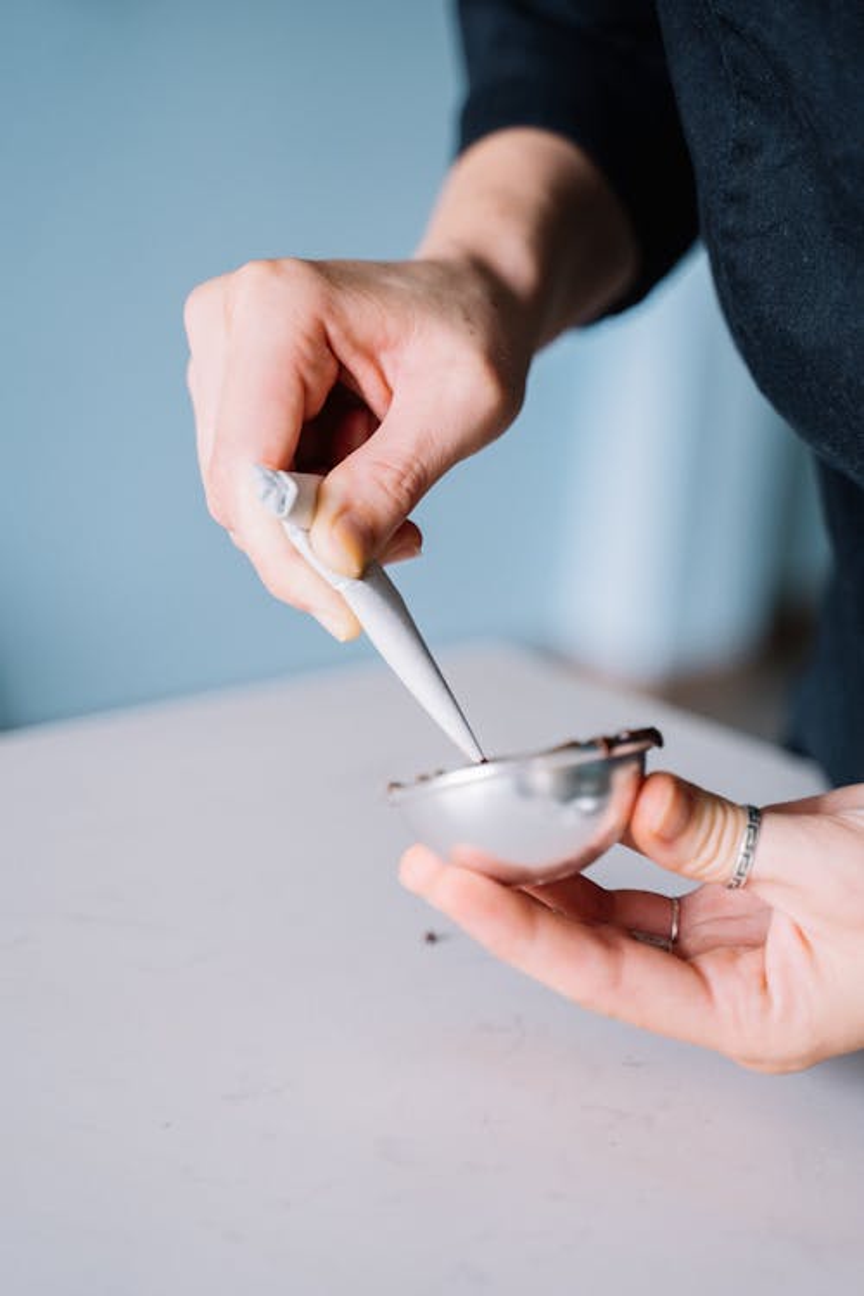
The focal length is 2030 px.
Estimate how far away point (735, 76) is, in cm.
56.7
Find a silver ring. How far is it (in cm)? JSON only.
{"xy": [747, 849], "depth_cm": 51.5}
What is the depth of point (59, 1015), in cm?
56.0
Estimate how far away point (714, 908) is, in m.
0.57
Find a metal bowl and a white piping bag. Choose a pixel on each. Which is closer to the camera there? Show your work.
Metal bowl: pixel (529, 806), depth ≈ 48.6 cm
White piping bag: pixel (370, 607), depth ≈ 55.1 cm
Compare the depths: 48.6 < 55.1
Answer: metal bowl
